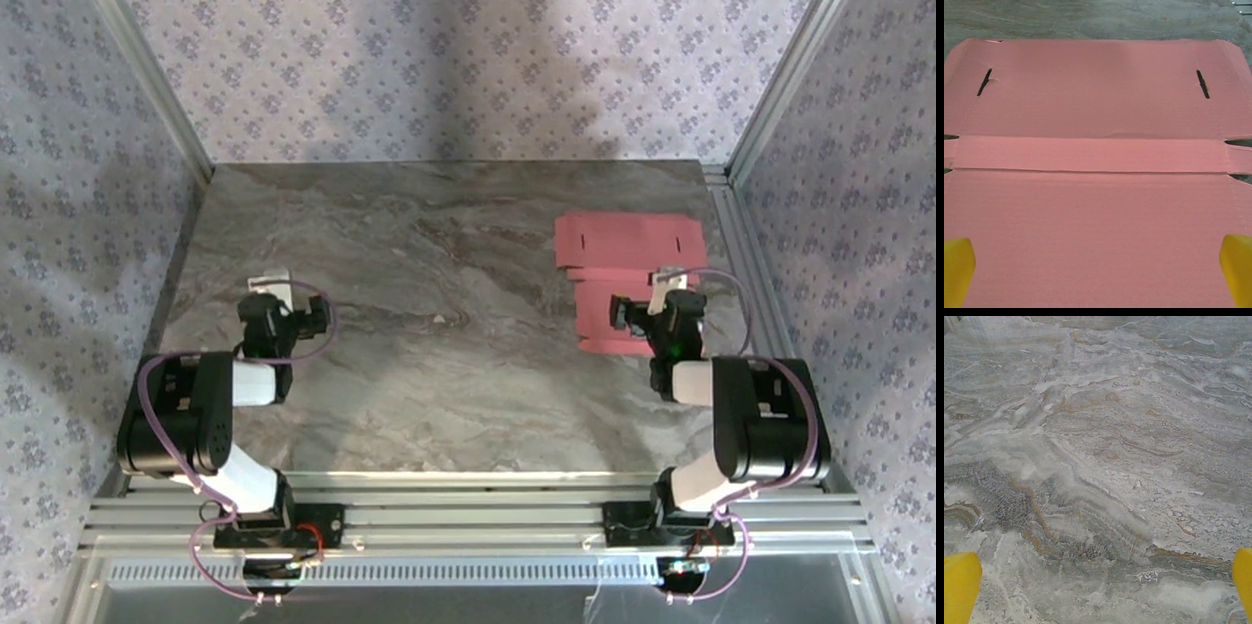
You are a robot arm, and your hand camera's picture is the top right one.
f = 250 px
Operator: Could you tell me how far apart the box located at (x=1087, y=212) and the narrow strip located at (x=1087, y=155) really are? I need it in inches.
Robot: 1.8
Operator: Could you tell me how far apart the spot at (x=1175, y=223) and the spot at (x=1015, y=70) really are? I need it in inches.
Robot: 8.1
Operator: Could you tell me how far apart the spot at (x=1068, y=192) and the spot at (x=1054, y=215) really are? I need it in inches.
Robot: 0.7
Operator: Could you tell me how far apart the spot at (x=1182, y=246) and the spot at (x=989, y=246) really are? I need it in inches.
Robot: 4.6
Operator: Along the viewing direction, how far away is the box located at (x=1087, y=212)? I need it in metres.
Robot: 0.163
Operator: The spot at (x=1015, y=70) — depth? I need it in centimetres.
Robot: 25.1
